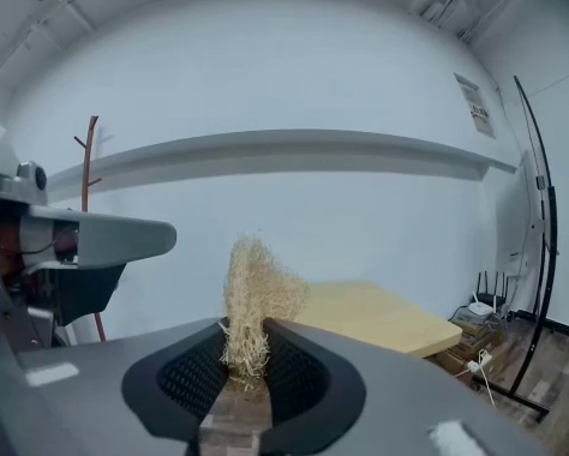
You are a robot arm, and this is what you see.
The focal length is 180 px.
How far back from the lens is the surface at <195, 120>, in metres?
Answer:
0.701
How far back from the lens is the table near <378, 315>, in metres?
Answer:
0.544
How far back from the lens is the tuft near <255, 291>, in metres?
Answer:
0.103
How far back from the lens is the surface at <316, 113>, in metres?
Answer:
0.769
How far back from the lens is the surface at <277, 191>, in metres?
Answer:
0.892
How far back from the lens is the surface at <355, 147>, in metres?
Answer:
0.931
